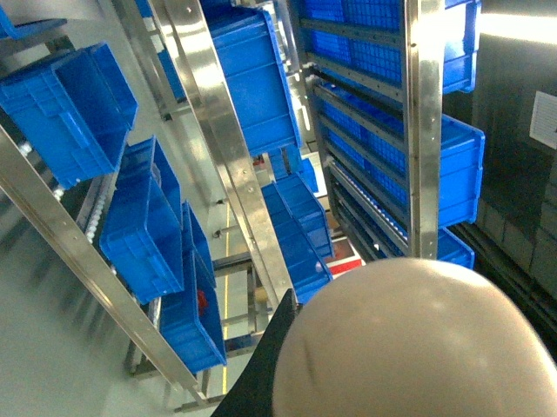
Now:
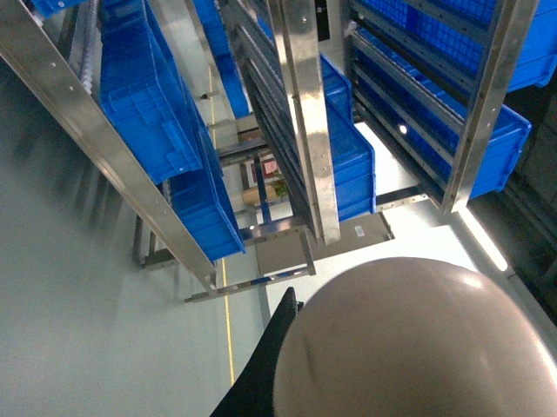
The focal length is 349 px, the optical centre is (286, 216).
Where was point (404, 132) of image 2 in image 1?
[377, 249]
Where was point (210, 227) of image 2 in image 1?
[191, 340]
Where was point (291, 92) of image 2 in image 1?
[250, 235]
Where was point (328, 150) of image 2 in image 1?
[288, 278]
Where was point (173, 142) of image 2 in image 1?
[157, 270]
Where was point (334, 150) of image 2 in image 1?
[299, 274]
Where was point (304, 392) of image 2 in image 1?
on the gripper
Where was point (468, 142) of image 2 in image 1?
hidden
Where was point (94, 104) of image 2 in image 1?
[92, 247]
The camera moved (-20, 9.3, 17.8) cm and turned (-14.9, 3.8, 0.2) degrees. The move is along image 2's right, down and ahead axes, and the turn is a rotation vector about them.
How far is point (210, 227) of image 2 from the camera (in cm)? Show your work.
In image 1: (191, 340)
Lens distortion: small
With the camera's turn undone = (191, 340) rotated by (14.9, -3.8, -0.2) degrees = (172, 246)
Disparity in x = 172 − 210 = -38 px
Pixels from centre = 172 − 286 = -114 px
Depth = (focal length × move right − pixels from centre × move ahead) ÷ disparity = (349 × (-20) − (-114) × 17.8) ÷ (-38) = (-6980 − (-2029.2)) ÷ (-38) = -4950.8 ÷ (-38) = 130.3 cm
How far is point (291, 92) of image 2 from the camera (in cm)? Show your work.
In image 1: (250, 235)
Lens distortion: small
With the camera's turn undone = (250, 235) rotated by (14.9, -3.8, -0.2) degrees = (225, 143)
Disparity in x = 225 − 291 = -66 px
Pixels from centre = 225 − 286 = -61 px
Depth = (focal length × move right − pixels from centre × move ahead) ÷ disparity = (349 × (-20) − (-61) × 17.8) ÷ (-66) = (-6980 − (-1085.8)) ÷ (-66) = -5894.2 ÷ (-66) = 89.3 cm
